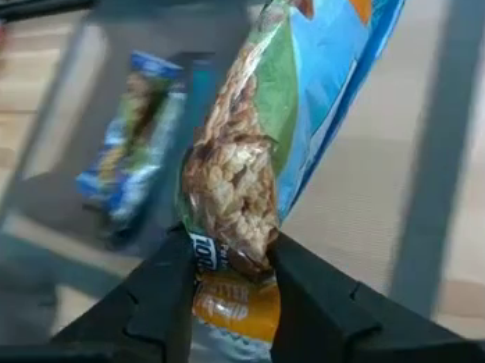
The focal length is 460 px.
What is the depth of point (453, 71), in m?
0.27
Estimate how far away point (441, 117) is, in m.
0.27
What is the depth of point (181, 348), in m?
0.07
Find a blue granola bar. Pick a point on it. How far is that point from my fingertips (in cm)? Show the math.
Where the fingertips would meet: pixel (235, 250), depth ≈ 10.9 cm
Blue granola bar: pixel (284, 107), depth ≈ 9.5 cm
Forward = object depth - fingertip depth = 9.5 - 10.9 = -1.4 cm
Right of the fingertips ≈ 0.9 cm
Down from the fingertips ≈ -3.2 cm
Total distance = √(forward² + right² + down²) = √((-1.4)² + 0.9² + (-3.2)²) = 3.6 cm
